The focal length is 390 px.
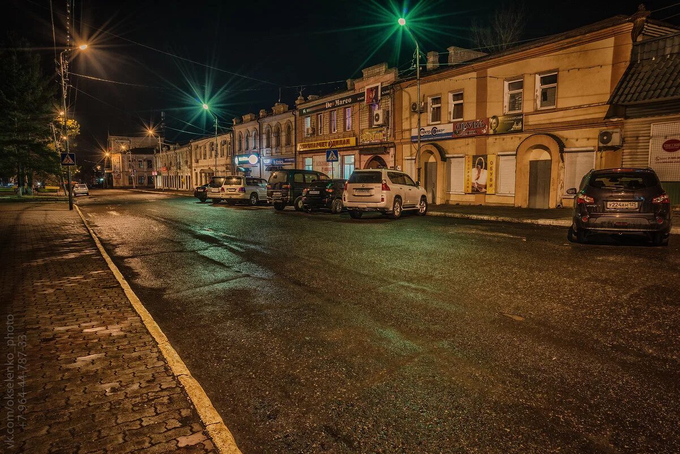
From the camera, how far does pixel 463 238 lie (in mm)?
10297

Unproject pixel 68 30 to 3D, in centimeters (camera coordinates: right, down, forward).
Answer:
(-1327, -959, 1919)

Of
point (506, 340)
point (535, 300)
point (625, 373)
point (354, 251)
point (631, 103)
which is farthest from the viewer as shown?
point (631, 103)

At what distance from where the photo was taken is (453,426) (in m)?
2.57

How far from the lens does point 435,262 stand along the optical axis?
742cm

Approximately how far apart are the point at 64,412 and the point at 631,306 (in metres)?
5.93

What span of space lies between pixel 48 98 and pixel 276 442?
153ft

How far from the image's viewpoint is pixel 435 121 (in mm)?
24812

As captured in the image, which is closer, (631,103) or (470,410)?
(470,410)

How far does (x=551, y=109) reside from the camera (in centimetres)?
1881

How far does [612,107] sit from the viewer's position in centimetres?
1661

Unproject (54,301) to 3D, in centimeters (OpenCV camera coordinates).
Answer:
(-382, 100, 527)

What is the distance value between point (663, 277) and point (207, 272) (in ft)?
24.7

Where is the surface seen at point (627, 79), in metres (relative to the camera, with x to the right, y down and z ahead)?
(11.71, -6.00, 16.03)

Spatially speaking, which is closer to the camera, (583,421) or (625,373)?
(583,421)

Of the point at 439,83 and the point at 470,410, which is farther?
the point at 439,83

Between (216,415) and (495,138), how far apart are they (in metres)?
21.7

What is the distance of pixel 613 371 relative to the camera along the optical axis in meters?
3.27

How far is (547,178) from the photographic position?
62.6 feet

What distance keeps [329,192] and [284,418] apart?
15.6 meters

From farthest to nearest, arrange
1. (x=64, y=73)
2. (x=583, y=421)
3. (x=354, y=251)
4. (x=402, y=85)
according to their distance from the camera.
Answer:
(x=402, y=85) > (x=64, y=73) > (x=354, y=251) > (x=583, y=421)

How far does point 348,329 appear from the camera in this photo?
4227 mm

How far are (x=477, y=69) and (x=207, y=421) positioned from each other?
924 inches
